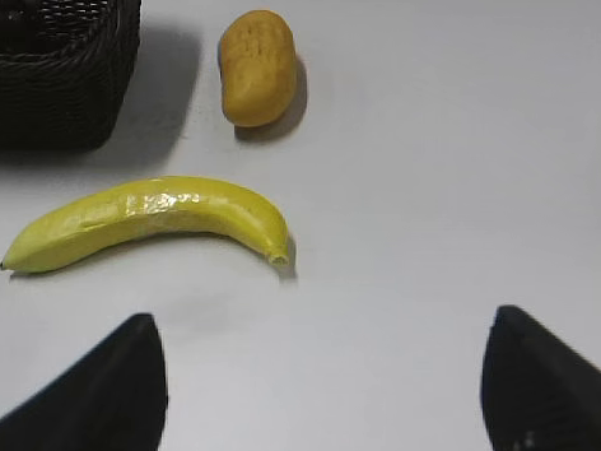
Prompt: How close are the fingertips to the orange fruit at [259, 66], distance-wise? (in meters) Leave out the unit.
Response: 0.399

Prompt: Lateral offset, tool tip to the banana at [148, 222]? (in meters)
Response: left by 0.115

Prompt: Need depth of the banana at [148, 222] from the camera. (in meters) Leave out the unit.
Response: 0.419

